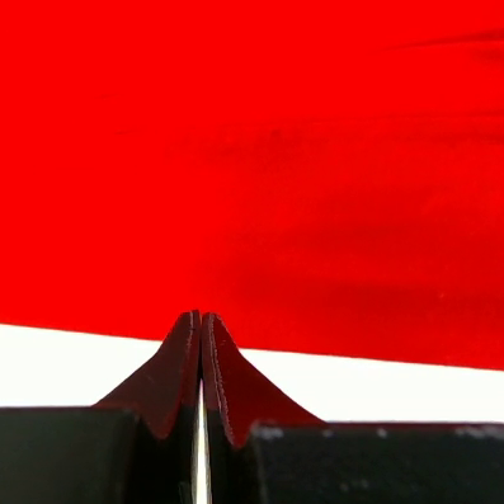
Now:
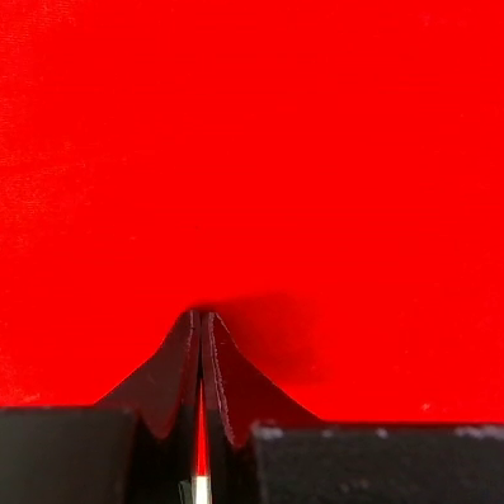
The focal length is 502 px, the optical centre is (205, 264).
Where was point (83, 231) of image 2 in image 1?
[195, 134]
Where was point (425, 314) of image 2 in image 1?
[447, 213]
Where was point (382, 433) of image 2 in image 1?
on the gripper
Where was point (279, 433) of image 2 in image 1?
on the gripper
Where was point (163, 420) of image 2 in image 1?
on the gripper
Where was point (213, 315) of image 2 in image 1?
on the gripper
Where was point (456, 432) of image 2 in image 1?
on the gripper
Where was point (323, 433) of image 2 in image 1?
on the gripper
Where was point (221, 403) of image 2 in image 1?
on the gripper
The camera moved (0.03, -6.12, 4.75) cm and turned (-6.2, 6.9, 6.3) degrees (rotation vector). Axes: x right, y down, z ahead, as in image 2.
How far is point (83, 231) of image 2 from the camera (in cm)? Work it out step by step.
Same point in image 1: (195, 134)
Lens distortion: small
With the camera's turn undone = (195, 134) rotated by (6.2, -6.9, -6.3) degrees = (115, 78)
Shift in y = 78 − 231 = -153 px
Pixels from centre = 78 − 264 = -186 px
Depth = (focal length × move down − pixels from centre × move ahead) ÷ shift = (502 × (-6.12) − (-186) × 4.75) ÷ (-153) = (-3072.24 − (-883.5)) ÷ (-153) = -2188.74 ÷ (-153) = 14.3 cm
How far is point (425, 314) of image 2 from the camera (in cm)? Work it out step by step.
Same point in image 1: (447, 213)
Lens distortion: small
With the camera's turn undone = (447, 213) rotated by (6.2, -6.9, -6.3) degrees = (371, 139)
Shift in y = 139 − 314 = -175 px
Pixels from centre = 139 − 264 = -125 px
Depth = (focal length × move down − pixels from centre × move ahead) ÷ shift = (502 × (-6.12) − (-125) × 4.75) ÷ (-175) = (-3072.24 − (-593.75)) ÷ (-175) = -2478.49 ÷ (-175) = 14.2 cm
